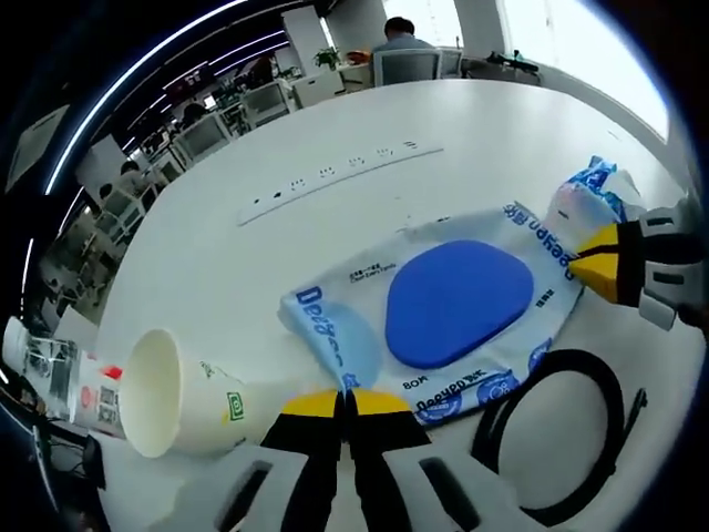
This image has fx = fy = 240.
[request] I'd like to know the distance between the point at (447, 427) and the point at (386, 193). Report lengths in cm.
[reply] Close to 22.7 cm.
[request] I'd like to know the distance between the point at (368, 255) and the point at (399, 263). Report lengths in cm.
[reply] Close to 2.4 cm.
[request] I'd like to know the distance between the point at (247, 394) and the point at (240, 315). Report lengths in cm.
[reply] Close to 9.3 cm.
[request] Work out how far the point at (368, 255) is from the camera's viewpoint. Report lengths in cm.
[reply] 17.3 cm, roughly.
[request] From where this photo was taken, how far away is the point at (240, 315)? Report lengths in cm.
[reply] 20.3 cm or so.
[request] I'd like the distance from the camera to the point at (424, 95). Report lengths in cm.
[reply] Looks like 48.4 cm.
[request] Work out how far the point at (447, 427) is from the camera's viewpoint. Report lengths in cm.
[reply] 11.0 cm, roughly.
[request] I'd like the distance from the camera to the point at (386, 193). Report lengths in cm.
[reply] It's roughly 24.4 cm from the lens.
